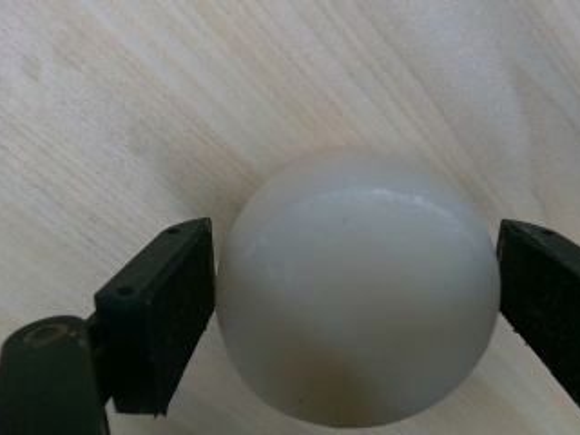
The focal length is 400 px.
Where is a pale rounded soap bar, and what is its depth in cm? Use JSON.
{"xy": [359, 285], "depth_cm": 7.5}
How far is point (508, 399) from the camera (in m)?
0.143
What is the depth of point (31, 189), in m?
0.105
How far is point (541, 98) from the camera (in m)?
0.110
